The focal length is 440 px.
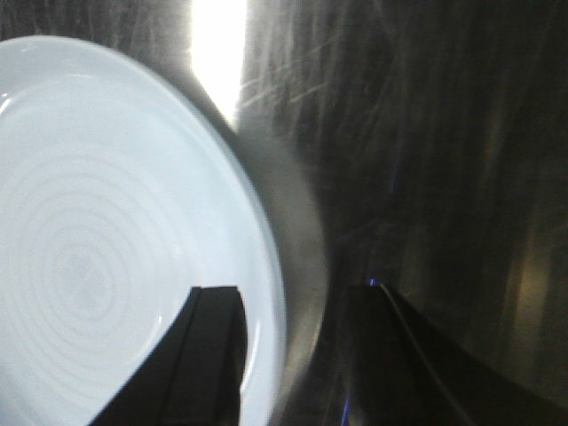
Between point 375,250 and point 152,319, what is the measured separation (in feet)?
0.298

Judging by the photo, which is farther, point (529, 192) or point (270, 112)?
point (270, 112)

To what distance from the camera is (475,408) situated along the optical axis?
0.208 ft

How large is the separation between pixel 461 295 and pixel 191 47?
4.82 inches

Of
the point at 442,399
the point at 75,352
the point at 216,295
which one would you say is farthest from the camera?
the point at 75,352

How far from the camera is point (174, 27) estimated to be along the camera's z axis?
158 millimetres

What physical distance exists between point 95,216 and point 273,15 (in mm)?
102

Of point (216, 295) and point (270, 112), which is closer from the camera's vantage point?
point (216, 295)

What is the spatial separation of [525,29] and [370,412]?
10.9 centimetres

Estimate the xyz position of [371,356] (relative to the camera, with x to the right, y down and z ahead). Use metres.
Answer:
(0.016, 0.029, 0.081)

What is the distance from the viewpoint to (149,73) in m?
0.157

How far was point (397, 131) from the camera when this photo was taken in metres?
0.137

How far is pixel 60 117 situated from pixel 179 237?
6.9 cm

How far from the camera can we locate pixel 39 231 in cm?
18.5

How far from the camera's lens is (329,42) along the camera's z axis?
0.141 meters

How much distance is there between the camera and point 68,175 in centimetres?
17.6

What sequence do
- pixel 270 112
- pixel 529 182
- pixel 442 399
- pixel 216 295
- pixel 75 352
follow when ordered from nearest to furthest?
1. pixel 442 399
2. pixel 216 295
3. pixel 529 182
4. pixel 270 112
5. pixel 75 352

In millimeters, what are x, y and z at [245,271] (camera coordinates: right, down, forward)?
(-14, 26, 157)

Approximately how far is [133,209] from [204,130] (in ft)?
0.143

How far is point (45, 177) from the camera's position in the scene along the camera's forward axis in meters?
0.180

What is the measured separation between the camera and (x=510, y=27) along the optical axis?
0.403 feet

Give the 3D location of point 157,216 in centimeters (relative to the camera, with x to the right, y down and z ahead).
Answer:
(-4.8, 0.7, 16.7)

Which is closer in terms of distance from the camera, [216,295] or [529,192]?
[216,295]
